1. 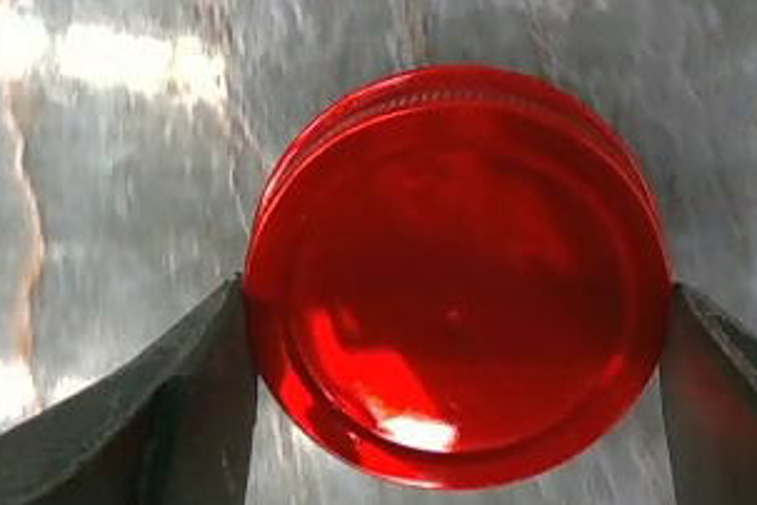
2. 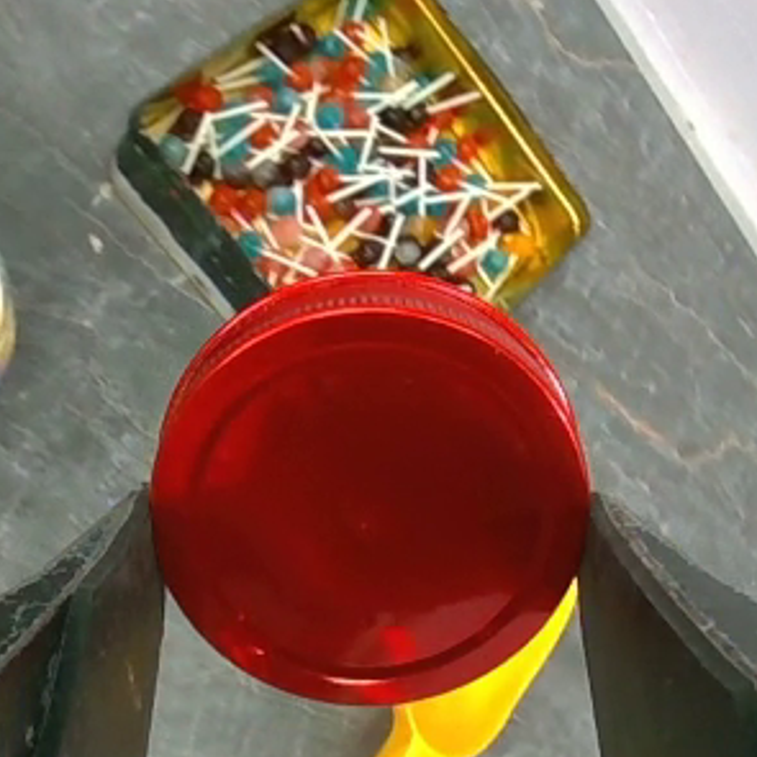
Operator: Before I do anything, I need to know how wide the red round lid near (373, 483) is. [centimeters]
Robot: 6.2 cm.
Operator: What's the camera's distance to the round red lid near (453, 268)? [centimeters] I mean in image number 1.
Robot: 14.1 cm.
